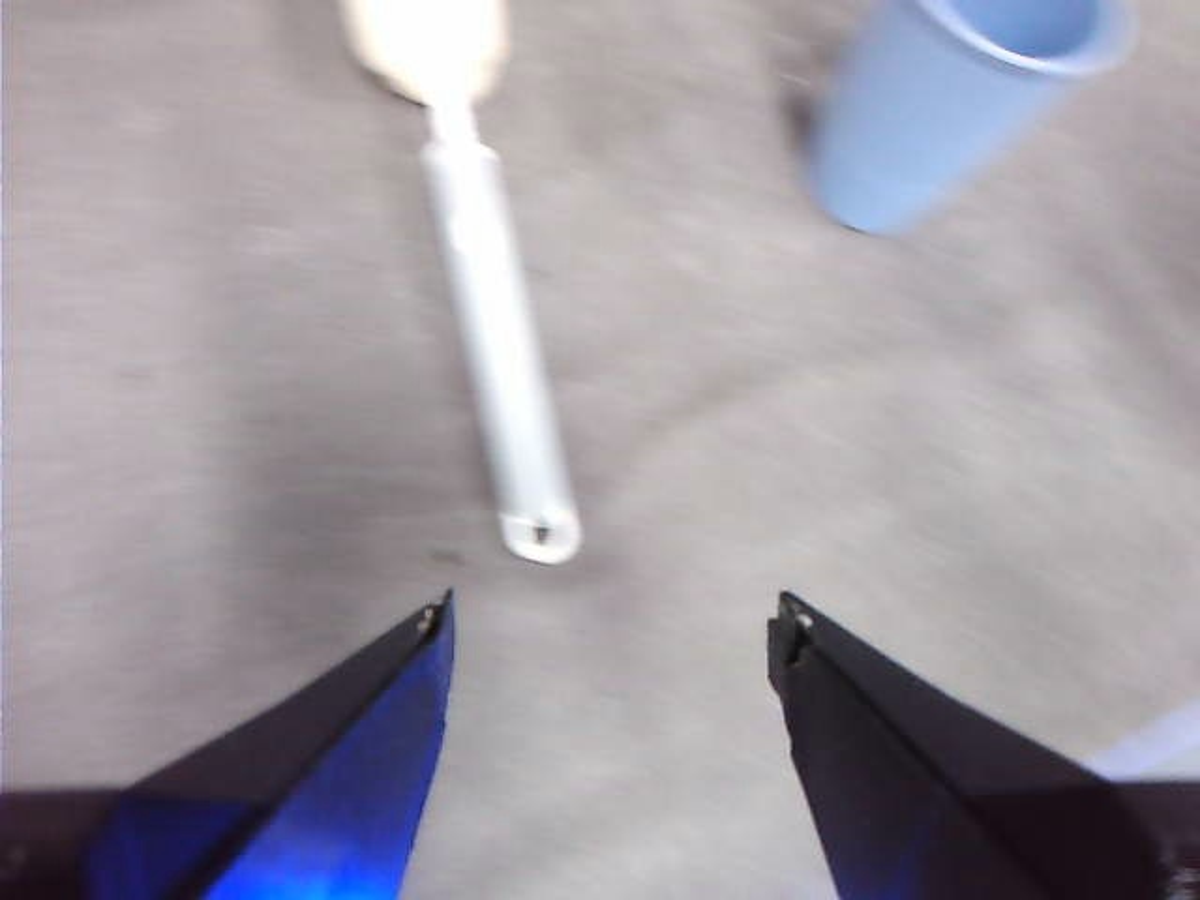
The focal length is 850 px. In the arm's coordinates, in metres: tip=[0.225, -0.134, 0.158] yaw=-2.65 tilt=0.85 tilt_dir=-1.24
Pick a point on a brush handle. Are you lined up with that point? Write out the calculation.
Brush handle: pixel (539, 520)
Where the gripper would land, going straight down: (528, 757)
Offset right in the picture ≈ -0.001 m
Offset up in the picture ≈ 0.073 m
Picture right, in the arm's axes = (cos(yaw), sin(yaw)) = (cos(-2.65), sin(-2.65)) = (-0.882, -0.472)
Picture up, in the arm's axes = (-sin(yaw), cos(yaw)) = (0.472, -0.882)
Move = offset right * picture right + offset up * picture up = -0.001 * (-0.882, -0.472) + 0.073 * (0.472, -0.882) = (0.035, -0.064) m
New position = tip + move = (0.225, -0.134) + (0.035, -0.064) = (0.260, -0.198) m
Distance to move = sqrt(0.035^2 + (-0.064)^2) = 0.073 m
Lined up (within 0.02 m)? 0.073 >= 0.02, so no
